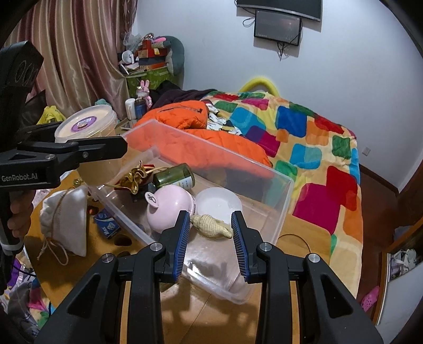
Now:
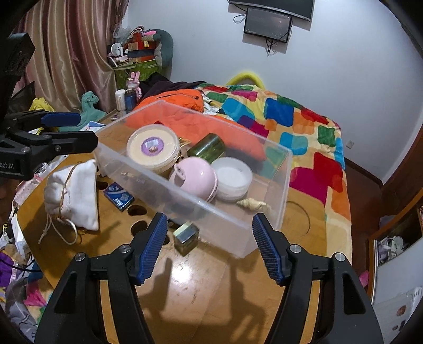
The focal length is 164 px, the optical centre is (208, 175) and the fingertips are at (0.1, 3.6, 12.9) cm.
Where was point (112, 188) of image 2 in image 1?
[101, 215]
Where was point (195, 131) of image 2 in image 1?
[190, 150]
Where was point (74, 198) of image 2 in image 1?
[64, 224]
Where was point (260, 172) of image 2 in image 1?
[267, 195]
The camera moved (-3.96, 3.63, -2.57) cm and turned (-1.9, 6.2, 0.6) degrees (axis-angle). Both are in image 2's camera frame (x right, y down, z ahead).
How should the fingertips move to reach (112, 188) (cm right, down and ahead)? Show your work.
In image 1: (101, 215)
Lens distortion: too large to triangulate
Depth by eye ≈ 21.4 cm
Right of the camera ≈ -14.3 cm
Down from the camera ≈ 1.9 cm
From the fingertips = (right, down, depth) - fingertips = (-14.3, 1.9, 21.4) - (0.1, 3.6, 12.9) = (-14.4, -1.7, 8.5) cm
Between the fingers? no
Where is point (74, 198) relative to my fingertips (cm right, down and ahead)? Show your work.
In image 1: (64, 224)
Lens distortion: too large to triangulate
Depth by eye ≈ 15.1 cm
Right of the camera ≈ -16.5 cm
Down from the camera ≈ 2.8 cm
From the fingertips = (right, down, depth) - fingertips = (-16.5, 2.8, 15.1) - (0.1, 3.6, 12.9) = (-16.6, -0.8, 2.2) cm
Between the fingers? no
